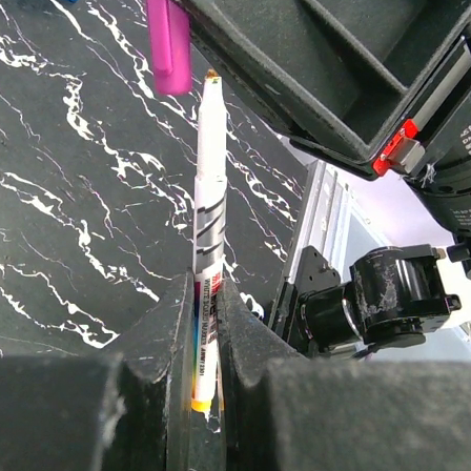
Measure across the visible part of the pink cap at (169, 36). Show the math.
Actual span ≈ 1.1 cm
Endpoints: (151, 38), (189, 34)
Span in pixels = √((189 - 151)² + (38 - 34)²) = 38 px
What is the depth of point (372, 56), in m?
0.122
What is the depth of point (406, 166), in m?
0.131
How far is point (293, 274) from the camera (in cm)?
47.9
